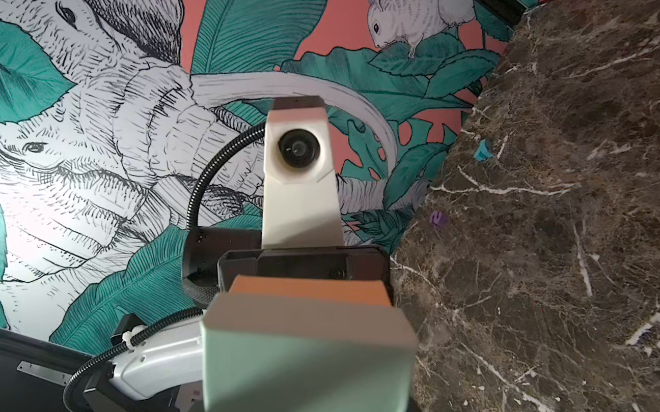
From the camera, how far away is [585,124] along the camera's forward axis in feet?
1.562

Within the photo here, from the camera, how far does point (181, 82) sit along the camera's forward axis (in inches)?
23.62

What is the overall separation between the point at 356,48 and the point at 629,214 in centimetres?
46.3

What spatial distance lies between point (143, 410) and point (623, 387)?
18.71 inches

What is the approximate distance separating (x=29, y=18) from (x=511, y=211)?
0.812m

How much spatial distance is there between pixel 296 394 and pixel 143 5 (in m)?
0.670

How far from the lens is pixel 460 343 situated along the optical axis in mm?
511

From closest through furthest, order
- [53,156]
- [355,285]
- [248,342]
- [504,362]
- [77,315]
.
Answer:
[248,342], [355,285], [504,362], [53,156], [77,315]

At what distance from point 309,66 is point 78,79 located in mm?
410

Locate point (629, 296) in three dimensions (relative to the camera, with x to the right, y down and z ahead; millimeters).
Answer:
(288, 83, 364)

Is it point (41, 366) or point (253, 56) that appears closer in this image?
point (253, 56)

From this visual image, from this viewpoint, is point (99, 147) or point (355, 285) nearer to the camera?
point (355, 285)

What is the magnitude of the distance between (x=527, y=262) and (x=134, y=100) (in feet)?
2.189

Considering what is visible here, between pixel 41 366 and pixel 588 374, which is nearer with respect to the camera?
pixel 588 374

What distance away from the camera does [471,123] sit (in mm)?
680

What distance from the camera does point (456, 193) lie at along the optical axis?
646mm

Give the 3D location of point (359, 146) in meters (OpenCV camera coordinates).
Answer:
(0.056, -0.112, 0.712)

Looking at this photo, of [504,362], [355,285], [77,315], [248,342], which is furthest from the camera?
[77,315]

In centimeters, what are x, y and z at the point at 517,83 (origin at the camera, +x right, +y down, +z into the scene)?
(30.8, -19.0, 61.2)

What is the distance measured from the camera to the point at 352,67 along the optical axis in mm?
658

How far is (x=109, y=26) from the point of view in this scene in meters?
0.552

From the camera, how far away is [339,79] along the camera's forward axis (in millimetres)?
659

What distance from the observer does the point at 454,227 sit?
0.616 m
